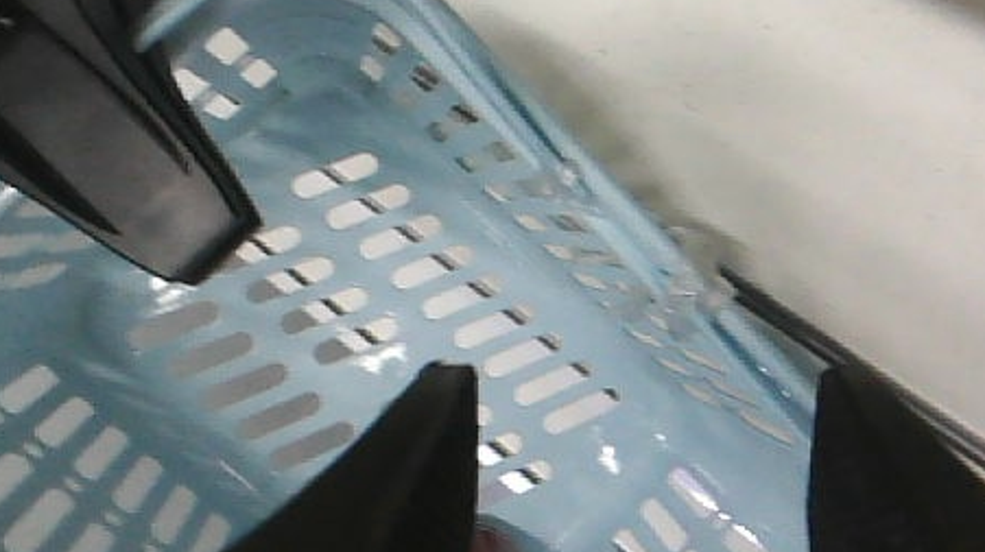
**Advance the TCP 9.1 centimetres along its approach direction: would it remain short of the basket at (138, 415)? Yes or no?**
Yes.

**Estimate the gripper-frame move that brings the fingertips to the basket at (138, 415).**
Left: 17.2 centimetres, down: 13.8 centimetres, forward: 21.6 centimetres.

